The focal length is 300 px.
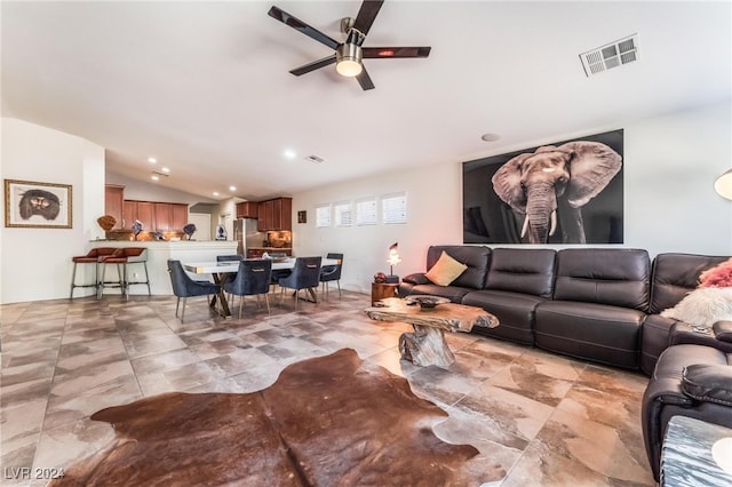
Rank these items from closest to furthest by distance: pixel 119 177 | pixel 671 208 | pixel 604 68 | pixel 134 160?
pixel 604 68 < pixel 671 208 < pixel 134 160 < pixel 119 177

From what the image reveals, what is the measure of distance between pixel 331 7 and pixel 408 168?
11.2 ft

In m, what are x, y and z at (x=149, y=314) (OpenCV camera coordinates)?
(-3.20, 1.06, 4.43)

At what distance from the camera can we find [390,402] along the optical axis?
2027 millimetres

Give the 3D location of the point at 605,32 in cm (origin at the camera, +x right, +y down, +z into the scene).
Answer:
(171, -151, 214)

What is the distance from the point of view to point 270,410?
1938 mm

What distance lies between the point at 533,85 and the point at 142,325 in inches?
206

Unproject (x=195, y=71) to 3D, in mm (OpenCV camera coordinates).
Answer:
(-1731, -1742, 3033)

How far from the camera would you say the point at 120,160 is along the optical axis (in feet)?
23.0

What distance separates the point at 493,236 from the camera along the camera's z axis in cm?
428

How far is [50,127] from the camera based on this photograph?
17.6ft

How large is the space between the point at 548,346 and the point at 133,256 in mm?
6863

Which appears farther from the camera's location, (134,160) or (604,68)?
(134,160)

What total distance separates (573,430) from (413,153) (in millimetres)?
3856

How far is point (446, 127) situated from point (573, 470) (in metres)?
3.40

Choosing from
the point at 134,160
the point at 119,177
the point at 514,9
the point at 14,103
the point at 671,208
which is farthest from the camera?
the point at 119,177

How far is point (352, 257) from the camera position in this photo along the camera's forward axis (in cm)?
657

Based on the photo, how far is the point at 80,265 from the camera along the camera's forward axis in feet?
18.9

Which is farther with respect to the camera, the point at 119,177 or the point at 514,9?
the point at 119,177

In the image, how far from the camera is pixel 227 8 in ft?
7.36

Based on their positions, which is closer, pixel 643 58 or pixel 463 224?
pixel 643 58

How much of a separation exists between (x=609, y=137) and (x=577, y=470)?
3.45 meters

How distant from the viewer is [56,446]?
160 centimetres
